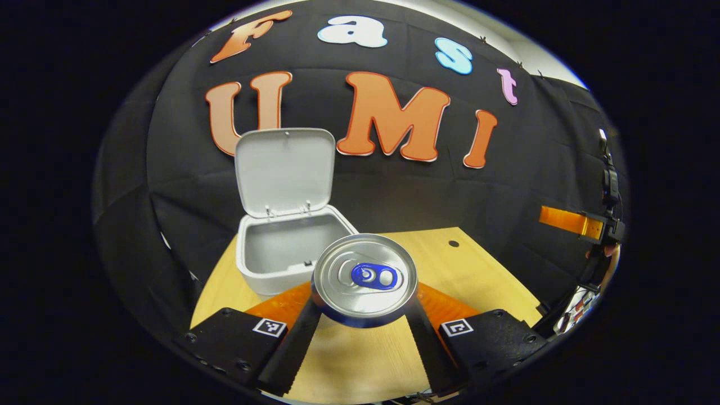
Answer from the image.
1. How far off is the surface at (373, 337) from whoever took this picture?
34.8 cm
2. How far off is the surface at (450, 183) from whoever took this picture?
69.5 cm
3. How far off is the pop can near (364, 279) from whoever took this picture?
9.6 cm
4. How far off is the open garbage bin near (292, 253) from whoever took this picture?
46.6 cm
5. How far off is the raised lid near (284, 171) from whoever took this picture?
34.4 cm
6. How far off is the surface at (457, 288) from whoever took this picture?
50.0 cm
